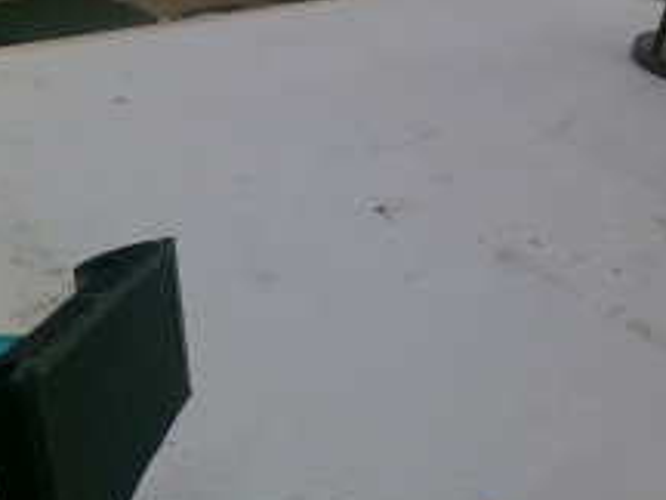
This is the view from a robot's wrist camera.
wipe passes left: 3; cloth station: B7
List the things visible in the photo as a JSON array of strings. ["white surface with dark specks and smudges", "dark gripper finger", "dark object with a rounded base", "small teal patch", "dark green and brown area beyond the surface"]
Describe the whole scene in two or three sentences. A mostly bare white surface with dark specks and smudges fills the slightly blurry view. A dark gripper finger reaches in from the lower left, with a bit of teal beside it at the edge. A dark object with a rounded base is cut off at the top right, and a dark green and brown area shows at the top left.
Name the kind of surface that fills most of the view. A pale, marked white surface
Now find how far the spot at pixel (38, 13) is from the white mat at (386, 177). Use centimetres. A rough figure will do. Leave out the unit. 108
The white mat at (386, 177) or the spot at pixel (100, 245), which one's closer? spot at pixel (100, 245)
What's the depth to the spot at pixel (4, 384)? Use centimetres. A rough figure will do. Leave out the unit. 7
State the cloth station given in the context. B7
